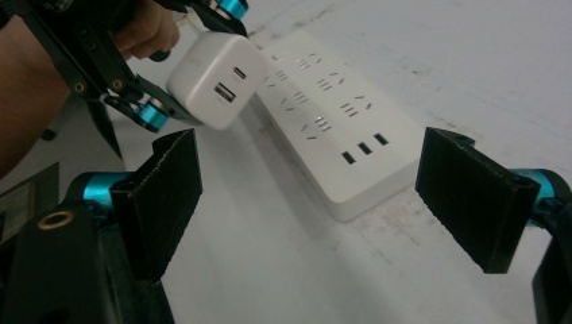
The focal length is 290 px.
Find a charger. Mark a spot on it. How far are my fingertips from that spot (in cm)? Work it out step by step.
Where the fingertips would meet: pixel (308, 178), depth ~ 11.2 cm
Charger: pixel (217, 76), depth ~ 15.4 cm
Forward = object depth - fingertip depth = 15.4 - 11.2 = 4.2 cm
Right of the fingertips ~ -4.4 cm
Down from the fingertips ~ -5.1 cm
Straight-line distance = sqrt(forward**2 + right**2 + down**2) = sqrt(4.2**2 + (-4.4)**2 + (-5.1)**2) = 7.9 cm
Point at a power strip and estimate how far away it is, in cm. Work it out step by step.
Position in the image: (354, 138)
Opposite edges: (292, 145), (379, 90)
Size in pixels = sqrt((379 - 292)**2 + (145 - 90)**2) = 103 px
True size ~ 8.6 cm
Depth = focal length * true size / size in pixels = 290 * 8.6 / 103 = 24.2 cm
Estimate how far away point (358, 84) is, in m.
0.257
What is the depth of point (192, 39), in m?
0.459
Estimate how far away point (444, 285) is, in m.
0.177
